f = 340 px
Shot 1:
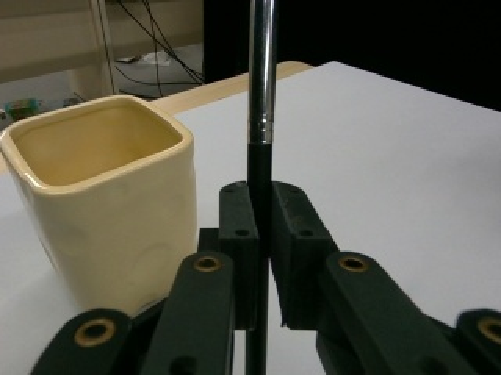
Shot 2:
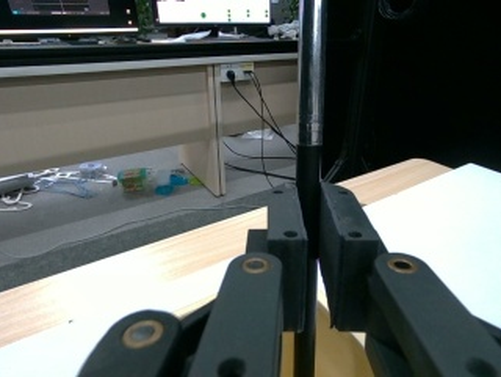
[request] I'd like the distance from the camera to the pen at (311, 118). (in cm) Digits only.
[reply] 10.2
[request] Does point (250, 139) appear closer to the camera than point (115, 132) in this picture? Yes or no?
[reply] no
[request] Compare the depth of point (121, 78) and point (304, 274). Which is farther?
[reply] point (121, 78)
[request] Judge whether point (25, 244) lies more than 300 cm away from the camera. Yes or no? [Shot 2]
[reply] no
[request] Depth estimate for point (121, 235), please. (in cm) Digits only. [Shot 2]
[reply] 155.3
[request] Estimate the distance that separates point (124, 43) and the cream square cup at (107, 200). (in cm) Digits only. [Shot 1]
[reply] 166.2
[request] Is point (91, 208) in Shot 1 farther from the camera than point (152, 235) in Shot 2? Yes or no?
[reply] no
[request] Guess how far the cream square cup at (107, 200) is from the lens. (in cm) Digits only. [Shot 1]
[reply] 14.9
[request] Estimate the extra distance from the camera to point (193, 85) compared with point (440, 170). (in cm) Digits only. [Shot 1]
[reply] 177.6
